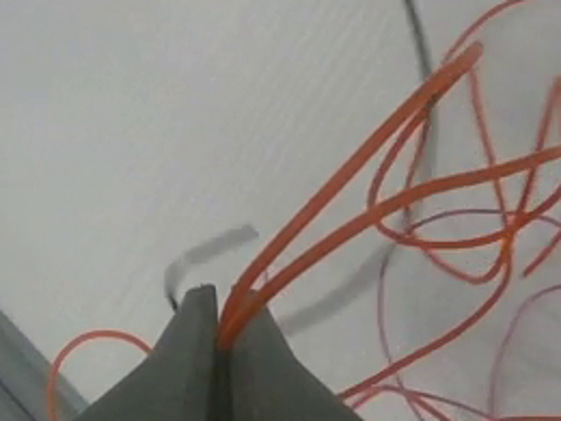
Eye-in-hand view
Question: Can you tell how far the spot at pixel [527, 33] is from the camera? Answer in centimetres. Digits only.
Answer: 27.9

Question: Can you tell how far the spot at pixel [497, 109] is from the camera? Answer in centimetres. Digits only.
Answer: 28.1

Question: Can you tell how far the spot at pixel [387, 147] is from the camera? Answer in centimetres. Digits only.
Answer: 29.4

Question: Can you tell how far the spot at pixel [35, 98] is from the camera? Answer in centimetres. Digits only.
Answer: 35.1

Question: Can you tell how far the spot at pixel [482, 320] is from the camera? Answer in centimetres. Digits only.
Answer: 28.0

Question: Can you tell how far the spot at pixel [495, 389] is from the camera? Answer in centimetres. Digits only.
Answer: 27.7

